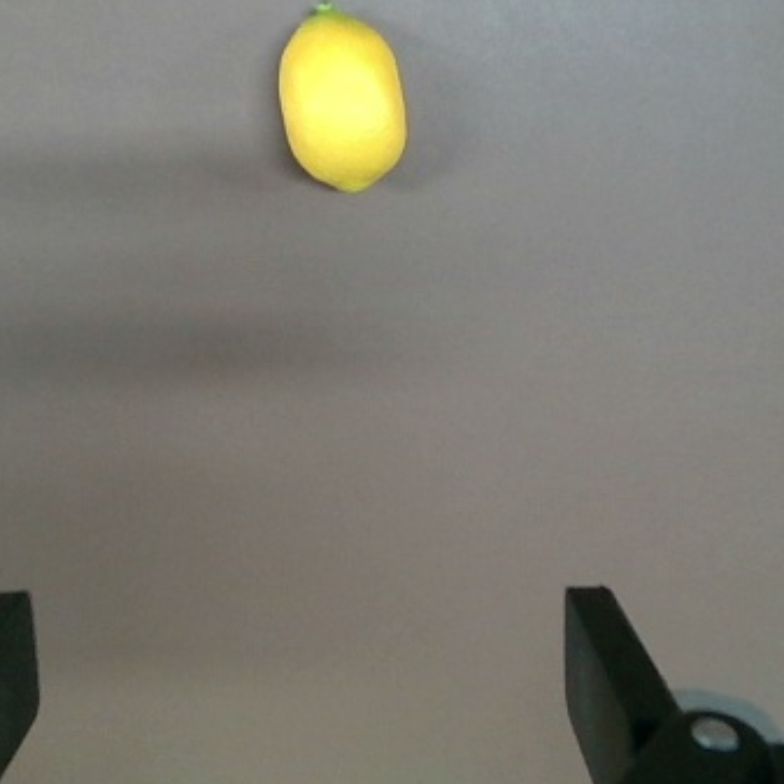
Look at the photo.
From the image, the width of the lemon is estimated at 0.059 meters.
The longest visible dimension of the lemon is 0.094 meters.
